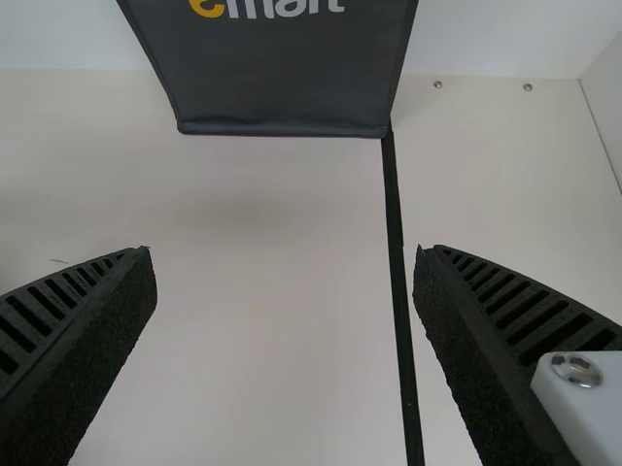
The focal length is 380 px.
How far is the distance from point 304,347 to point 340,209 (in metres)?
0.178

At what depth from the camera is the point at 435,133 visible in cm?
54.7

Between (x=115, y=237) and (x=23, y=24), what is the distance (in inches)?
13.38

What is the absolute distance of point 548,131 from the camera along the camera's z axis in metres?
0.551

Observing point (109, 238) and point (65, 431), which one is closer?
point (65, 431)

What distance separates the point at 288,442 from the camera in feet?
1.250

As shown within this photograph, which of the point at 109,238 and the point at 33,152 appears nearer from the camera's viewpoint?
the point at 109,238

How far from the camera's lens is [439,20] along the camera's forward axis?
51.7cm

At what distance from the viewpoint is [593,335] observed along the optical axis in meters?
0.073

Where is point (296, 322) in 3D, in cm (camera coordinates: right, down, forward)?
(-1.7, 10.2, 43.1)

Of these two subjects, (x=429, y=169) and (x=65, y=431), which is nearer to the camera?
(x=65, y=431)

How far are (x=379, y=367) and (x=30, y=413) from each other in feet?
1.273

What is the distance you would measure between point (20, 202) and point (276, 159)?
0.339 meters

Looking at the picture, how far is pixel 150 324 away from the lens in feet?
1.402

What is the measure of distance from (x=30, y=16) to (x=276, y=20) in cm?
37.7

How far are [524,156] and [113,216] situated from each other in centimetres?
56.0

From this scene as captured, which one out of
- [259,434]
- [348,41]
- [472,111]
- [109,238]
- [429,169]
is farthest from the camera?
[472,111]

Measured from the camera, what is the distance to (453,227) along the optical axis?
1.586 feet

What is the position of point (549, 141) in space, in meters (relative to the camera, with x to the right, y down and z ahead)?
(0.342, -0.131, 0.544)

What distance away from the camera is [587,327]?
0.075 meters

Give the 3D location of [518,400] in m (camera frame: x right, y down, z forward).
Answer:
(0.034, 0.028, 0.063)

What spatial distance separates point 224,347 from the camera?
419 millimetres

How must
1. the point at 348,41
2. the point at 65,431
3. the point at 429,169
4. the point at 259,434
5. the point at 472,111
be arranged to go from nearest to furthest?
1. the point at 65,431
2. the point at 259,434
3. the point at 348,41
4. the point at 429,169
5. the point at 472,111
